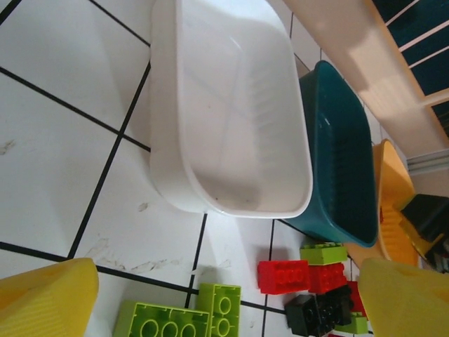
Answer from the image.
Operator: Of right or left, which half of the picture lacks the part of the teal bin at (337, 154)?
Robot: left
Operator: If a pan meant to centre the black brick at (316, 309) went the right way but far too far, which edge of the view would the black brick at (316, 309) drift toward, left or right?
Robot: left
